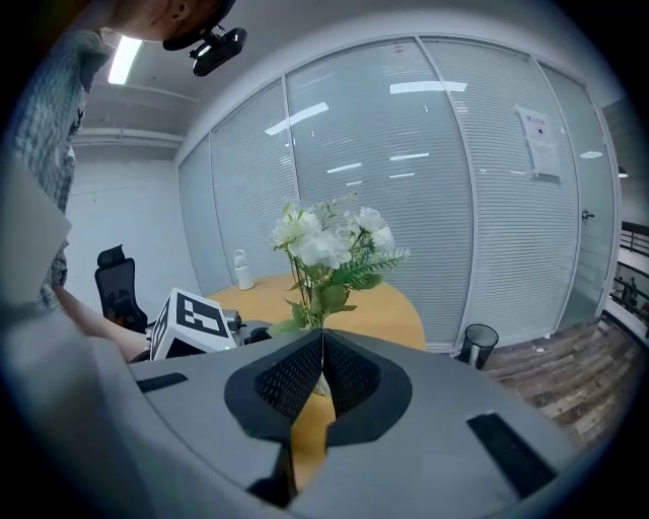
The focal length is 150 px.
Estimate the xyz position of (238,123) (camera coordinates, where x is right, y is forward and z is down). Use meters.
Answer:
(-0.824, 1.078, -1.274)

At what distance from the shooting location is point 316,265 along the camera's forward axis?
6.50 inches

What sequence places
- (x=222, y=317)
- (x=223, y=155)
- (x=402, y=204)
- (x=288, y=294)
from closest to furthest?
(x=222, y=317) → (x=288, y=294) → (x=402, y=204) → (x=223, y=155)

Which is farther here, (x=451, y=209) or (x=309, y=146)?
(x=309, y=146)

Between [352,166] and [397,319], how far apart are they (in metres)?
0.864

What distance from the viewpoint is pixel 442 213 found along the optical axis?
724 mm

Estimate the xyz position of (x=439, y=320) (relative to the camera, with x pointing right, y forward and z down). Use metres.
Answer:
(0.787, 0.858, 0.447)

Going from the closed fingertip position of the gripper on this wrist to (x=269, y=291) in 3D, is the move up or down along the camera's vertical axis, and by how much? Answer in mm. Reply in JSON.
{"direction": "down", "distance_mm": 126}

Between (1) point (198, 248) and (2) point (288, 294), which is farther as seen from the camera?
(1) point (198, 248)

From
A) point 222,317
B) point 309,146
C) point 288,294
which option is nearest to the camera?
point 222,317

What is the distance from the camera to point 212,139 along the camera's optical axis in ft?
4.098

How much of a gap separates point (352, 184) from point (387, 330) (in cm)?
82.3

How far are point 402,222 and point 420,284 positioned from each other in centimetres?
40.6

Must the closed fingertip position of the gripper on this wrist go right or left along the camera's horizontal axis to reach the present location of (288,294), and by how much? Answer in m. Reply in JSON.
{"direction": "left", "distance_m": 0.156}

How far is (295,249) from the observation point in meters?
0.171

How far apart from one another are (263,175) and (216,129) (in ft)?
3.453

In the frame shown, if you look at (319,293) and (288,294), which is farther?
(288,294)

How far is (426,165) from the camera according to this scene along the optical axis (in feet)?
2.273

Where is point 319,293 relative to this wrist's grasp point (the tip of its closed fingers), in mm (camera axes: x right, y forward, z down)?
(2, 65, -10)

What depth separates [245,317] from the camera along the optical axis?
19.93 inches

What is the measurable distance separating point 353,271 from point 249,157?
1.448m

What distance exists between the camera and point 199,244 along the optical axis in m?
1.743

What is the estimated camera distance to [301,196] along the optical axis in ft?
3.375

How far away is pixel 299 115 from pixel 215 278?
6.588 feet

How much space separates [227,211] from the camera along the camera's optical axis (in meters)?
1.355

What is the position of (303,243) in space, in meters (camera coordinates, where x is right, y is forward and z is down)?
(-0.023, 0.164, -0.013)

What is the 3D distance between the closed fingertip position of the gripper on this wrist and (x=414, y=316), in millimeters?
402
